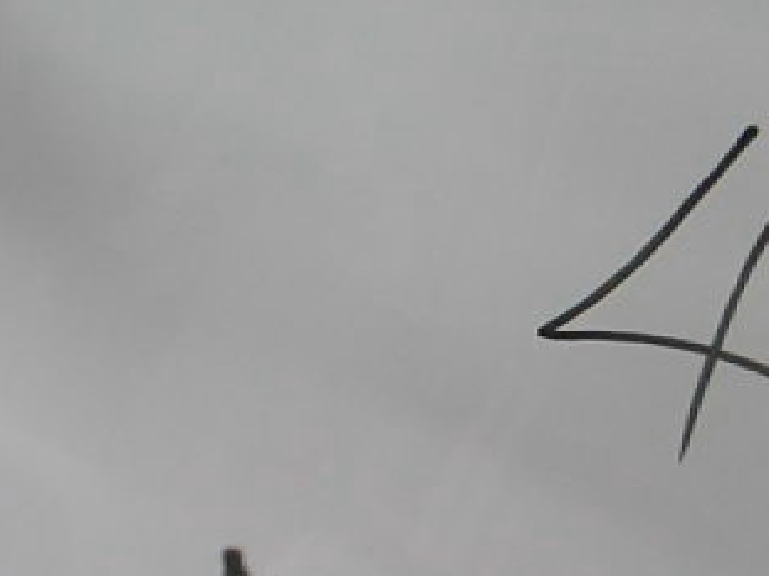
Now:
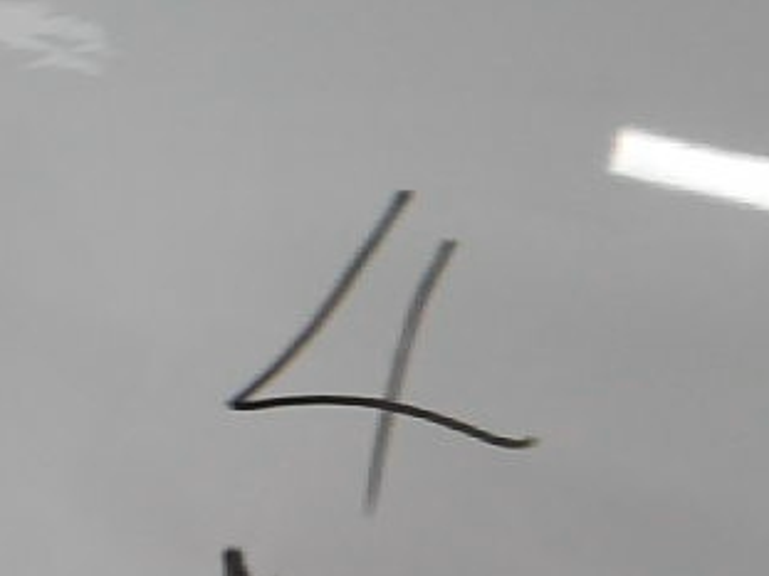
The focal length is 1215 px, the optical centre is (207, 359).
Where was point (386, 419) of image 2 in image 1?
[710, 366]
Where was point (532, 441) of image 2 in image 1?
out of view
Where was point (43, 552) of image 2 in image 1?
[336, 450]
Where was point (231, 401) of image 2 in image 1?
[540, 329]
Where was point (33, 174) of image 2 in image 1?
[357, 80]
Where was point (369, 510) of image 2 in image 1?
[679, 453]
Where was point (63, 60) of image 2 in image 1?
out of view
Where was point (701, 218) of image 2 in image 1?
out of view
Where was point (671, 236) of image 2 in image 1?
out of view
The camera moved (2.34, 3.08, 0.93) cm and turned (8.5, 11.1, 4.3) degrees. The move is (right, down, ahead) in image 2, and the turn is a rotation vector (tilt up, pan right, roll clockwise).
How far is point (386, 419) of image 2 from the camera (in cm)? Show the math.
Same point in image 1: (710, 366)
Lens distortion: small
Without the rotation = (710, 366) rotated by (-8.5, -11.1, -4.3) degrees = (461, 515)
Parallax in y = 515 - 419 = 96 px
Pixels from centre = 515 - 359 = 156 px
Depth = (focal length × move down - pixels from centre × move ahead) / parallax = (1215 × 3.08 - 156 × 0.93) / 96 = (3742.2 - 145.08) / 96 = 3597.12 / 96 = 37.5 cm
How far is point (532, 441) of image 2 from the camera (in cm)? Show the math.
Same point in image 1: out of view, so can't triangulate
Depth by eye ≈ 36.0 cm
